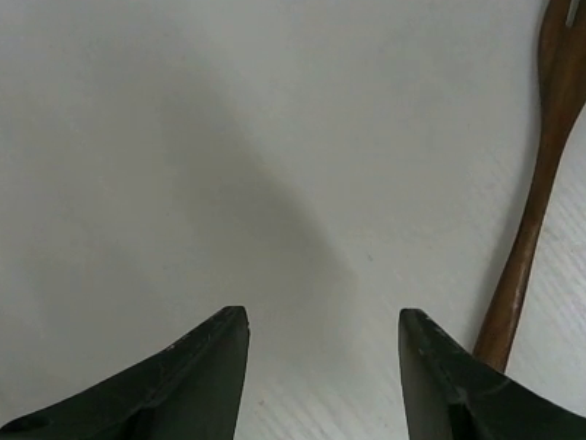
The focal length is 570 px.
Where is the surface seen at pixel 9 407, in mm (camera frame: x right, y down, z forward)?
(-107, 71, 223)

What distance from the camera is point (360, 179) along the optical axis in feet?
0.642

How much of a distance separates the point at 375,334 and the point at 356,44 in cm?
10.0

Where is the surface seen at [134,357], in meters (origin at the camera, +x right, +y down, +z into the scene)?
(-0.057, 0.051, 0.213)

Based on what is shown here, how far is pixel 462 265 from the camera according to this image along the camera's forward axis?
191 mm

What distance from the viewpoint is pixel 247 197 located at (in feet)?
0.666

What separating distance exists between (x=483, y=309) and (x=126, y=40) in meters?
0.155

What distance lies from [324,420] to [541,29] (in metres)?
0.153

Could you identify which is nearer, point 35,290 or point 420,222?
point 420,222

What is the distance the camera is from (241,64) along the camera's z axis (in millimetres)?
201

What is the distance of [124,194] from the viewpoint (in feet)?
0.691

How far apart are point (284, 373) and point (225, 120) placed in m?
0.092

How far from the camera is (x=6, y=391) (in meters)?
0.223

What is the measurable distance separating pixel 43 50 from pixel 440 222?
153mm

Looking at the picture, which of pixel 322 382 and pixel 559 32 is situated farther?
pixel 322 382

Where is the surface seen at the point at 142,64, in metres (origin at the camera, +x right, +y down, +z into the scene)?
(-0.052, -0.054, 0.208)

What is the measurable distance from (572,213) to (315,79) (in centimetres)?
9.8

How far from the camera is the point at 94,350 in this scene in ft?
0.707

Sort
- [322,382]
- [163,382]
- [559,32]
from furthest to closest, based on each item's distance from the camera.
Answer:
[322,382], [559,32], [163,382]

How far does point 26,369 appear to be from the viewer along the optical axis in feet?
0.724

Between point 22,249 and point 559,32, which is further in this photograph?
point 22,249

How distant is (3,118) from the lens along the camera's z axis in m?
0.218

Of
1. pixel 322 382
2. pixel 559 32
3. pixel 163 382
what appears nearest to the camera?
pixel 163 382
